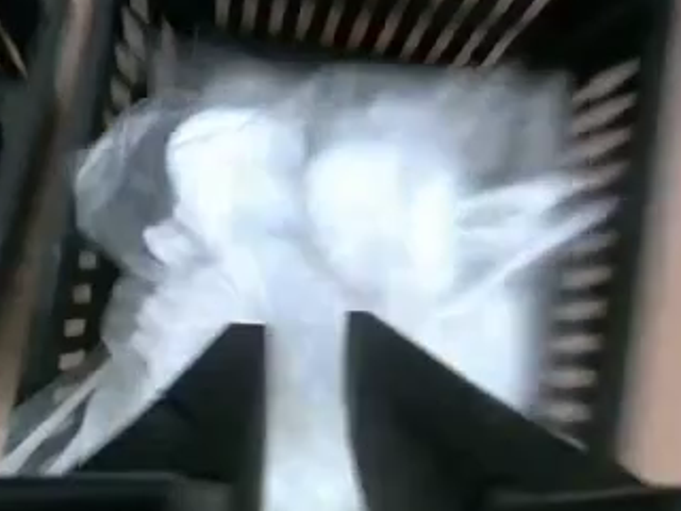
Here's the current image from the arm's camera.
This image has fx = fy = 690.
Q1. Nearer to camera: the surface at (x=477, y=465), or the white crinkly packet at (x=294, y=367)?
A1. surface at (x=477, y=465)

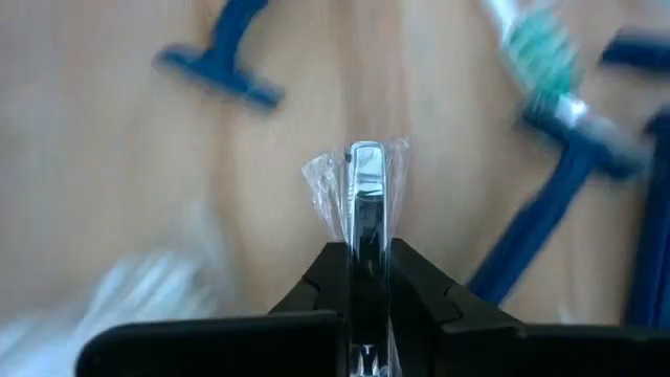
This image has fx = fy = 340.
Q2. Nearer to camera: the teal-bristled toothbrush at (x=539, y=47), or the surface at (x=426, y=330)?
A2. surface at (x=426, y=330)

